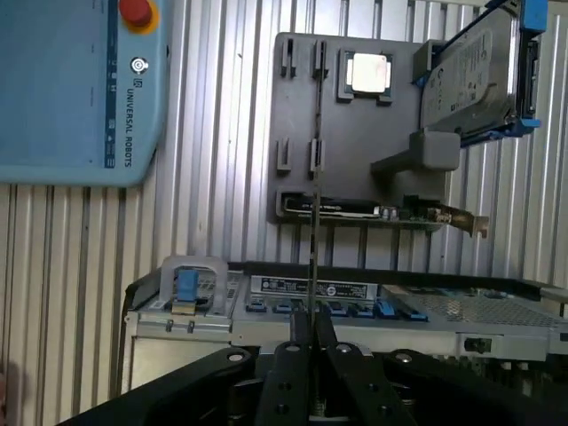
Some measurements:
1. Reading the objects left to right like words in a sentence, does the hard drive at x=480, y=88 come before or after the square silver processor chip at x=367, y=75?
after
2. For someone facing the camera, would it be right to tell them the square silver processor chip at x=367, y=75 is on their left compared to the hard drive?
no
